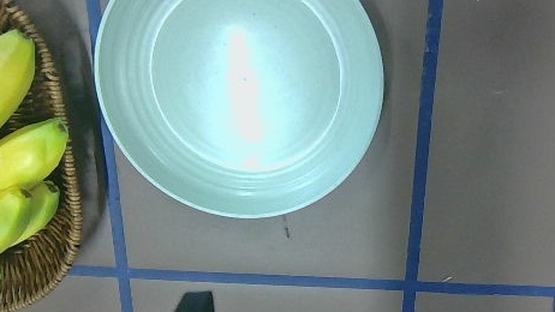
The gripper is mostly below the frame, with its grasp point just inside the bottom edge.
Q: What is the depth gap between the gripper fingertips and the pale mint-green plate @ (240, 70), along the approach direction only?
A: 0.251 m.
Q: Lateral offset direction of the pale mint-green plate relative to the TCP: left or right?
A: Left.
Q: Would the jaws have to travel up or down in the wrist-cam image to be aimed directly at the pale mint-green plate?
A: Up.
